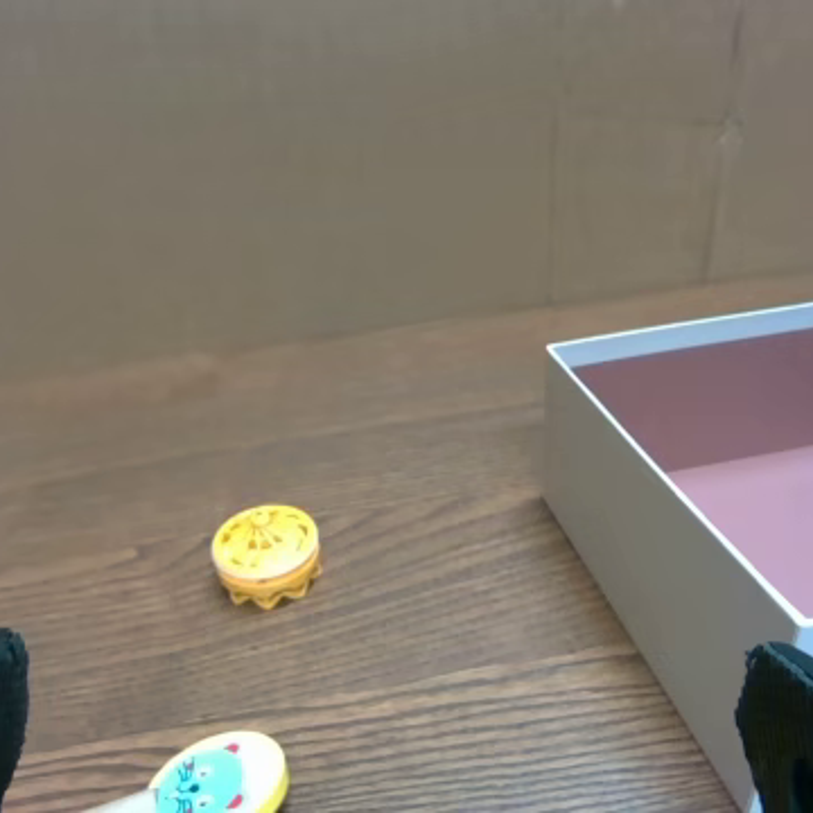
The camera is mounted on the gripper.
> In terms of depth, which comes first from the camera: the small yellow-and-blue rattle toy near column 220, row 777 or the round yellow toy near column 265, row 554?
The small yellow-and-blue rattle toy is nearer.
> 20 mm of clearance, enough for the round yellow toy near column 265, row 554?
No.
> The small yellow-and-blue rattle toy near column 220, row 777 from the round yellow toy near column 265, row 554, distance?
About 4.3 in apart.
